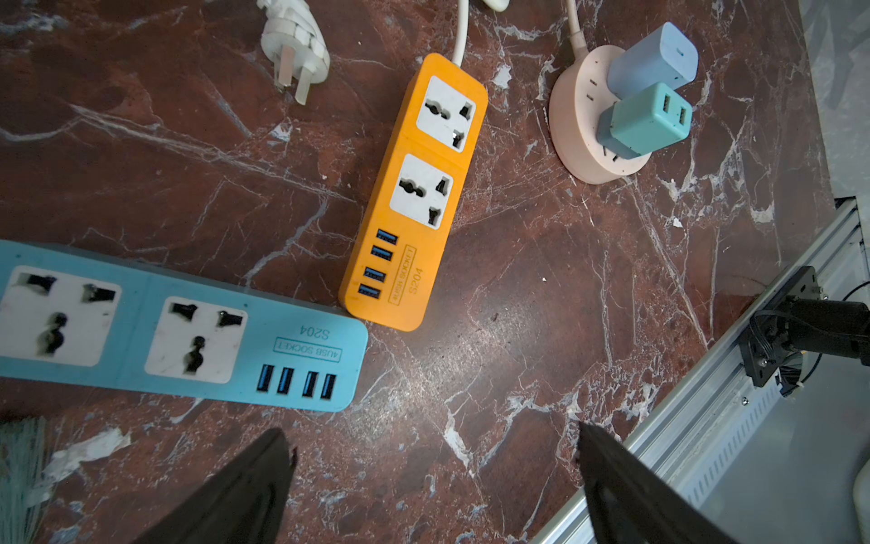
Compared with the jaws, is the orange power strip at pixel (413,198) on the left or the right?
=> left
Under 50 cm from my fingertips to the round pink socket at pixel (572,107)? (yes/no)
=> yes
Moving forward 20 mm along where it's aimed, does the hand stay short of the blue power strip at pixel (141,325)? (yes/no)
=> yes
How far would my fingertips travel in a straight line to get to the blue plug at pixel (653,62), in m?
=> about 0.277 m
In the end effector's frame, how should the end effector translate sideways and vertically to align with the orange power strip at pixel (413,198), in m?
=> 0.012 m left and 0.042 m up
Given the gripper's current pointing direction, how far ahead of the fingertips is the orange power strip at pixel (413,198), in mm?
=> about 120 mm
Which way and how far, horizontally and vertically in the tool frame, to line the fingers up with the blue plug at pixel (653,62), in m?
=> 0.159 m right and 0.115 m up
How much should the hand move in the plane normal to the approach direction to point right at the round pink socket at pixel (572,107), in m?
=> 0.110 m right and 0.088 m up
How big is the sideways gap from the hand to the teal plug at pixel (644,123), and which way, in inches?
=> 5.8 in right
